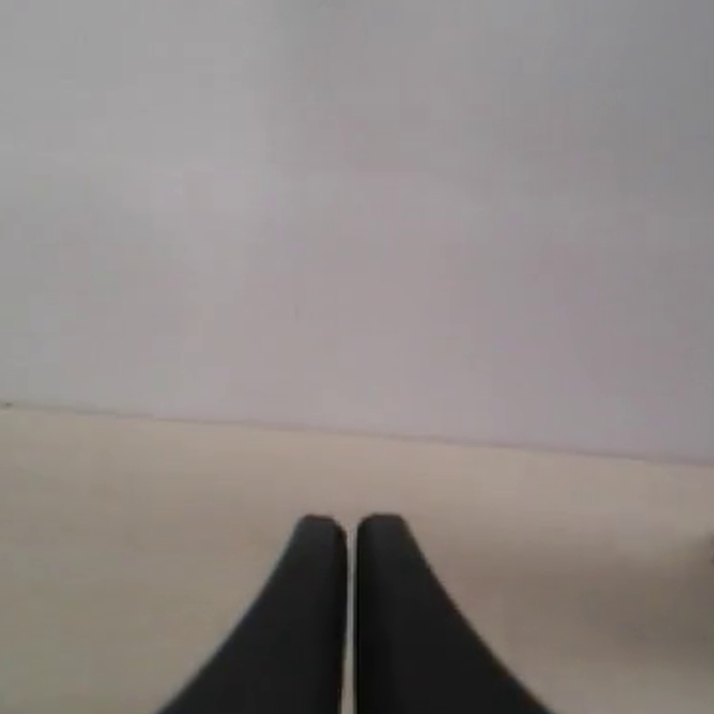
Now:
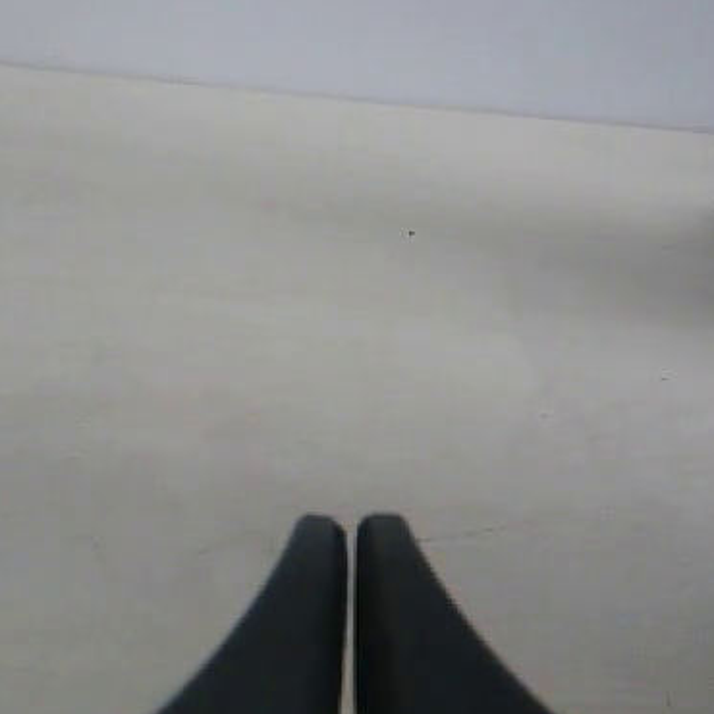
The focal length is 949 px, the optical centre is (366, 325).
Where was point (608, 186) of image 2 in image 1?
[600, 519]
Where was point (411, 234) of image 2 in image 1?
hidden
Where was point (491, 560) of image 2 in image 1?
out of view
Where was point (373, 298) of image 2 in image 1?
hidden
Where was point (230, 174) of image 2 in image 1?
[241, 512]
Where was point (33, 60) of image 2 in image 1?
[66, 405]
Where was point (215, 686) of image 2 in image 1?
on the gripper
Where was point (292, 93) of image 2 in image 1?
[301, 430]
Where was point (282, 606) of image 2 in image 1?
on the gripper
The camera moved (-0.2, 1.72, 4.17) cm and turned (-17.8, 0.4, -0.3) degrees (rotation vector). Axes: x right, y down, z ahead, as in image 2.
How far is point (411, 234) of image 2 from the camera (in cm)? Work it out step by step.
In image 1: hidden, so can't triangulate
Depth ≈ 51.3 cm
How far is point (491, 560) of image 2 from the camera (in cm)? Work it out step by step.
In image 1: out of view, so can't triangulate
Depth ≈ 33.7 cm
